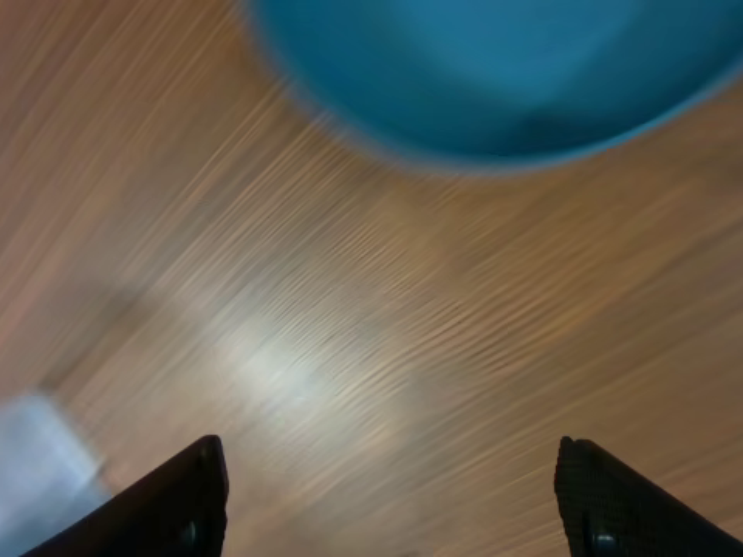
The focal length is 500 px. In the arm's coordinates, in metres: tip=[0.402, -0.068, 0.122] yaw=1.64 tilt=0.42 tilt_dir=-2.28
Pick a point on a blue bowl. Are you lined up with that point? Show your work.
Blue bowl: pixel (506, 84)
Spot straight below the gripper: (498, 317)
Gap right in the picture ≈ 0.001 m
Gap up in the picture ≈ 0.098 m
Picture right, in the arm's axes = (cos(yaw), sin(yaw)) = (cos(1.64), sin(1.64)) = (-0.069, 0.998)
Picture up, in the arm's axes = (-sin(yaw), cos(yaw)) = (-0.998, -0.069)
Move = gap right × picture right + gap up × picture up = 0.001 × (-0.069, 0.998) + 0.098 × (-0.998, -0.069) = (-0.098, -0.006) m
Goal = tip + move = (0.402, -0.068) + (-0.098, -0.006) = (0.304, -0.074) m
Length of the move = √((-0.098)² + (-0.006)²) = 0.098 m
Lined up (within 0.02 m)? 0.098 ≥ 0.02, so no
